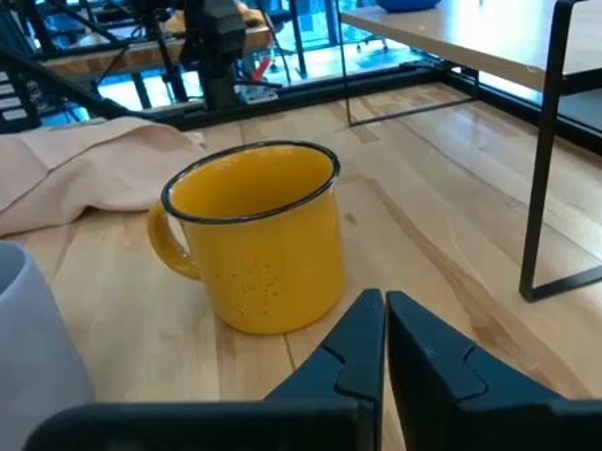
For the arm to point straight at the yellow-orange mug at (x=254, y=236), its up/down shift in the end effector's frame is 29 millimeters down.
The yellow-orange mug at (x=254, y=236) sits 149 millimeters from the gripper's fingertips.
